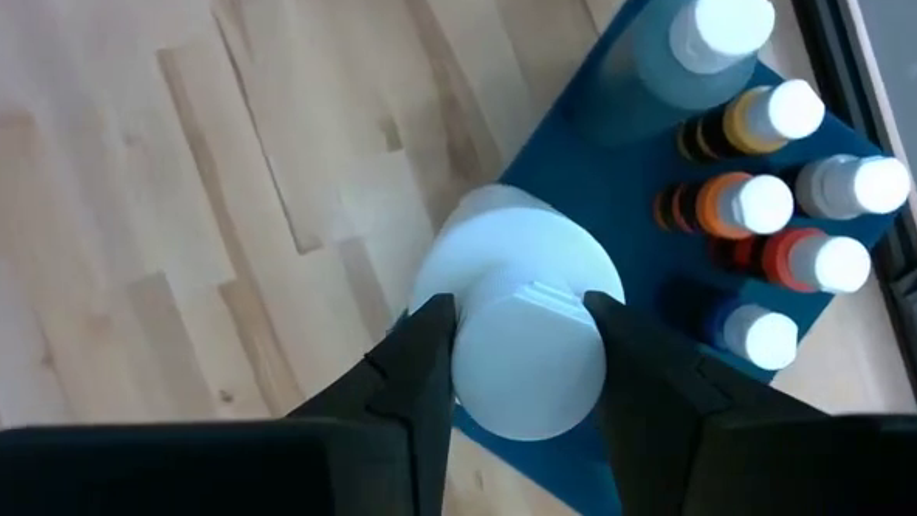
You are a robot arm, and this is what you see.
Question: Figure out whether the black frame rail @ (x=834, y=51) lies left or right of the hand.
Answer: Right.

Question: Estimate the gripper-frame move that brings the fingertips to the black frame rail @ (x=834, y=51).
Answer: 8.3 in right; 2.1 in up; 9.4 in forward.

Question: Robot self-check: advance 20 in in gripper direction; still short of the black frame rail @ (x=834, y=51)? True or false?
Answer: False.

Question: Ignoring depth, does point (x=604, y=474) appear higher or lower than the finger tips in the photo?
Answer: Lower.

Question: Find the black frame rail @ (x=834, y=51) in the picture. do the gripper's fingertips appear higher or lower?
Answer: Lower.

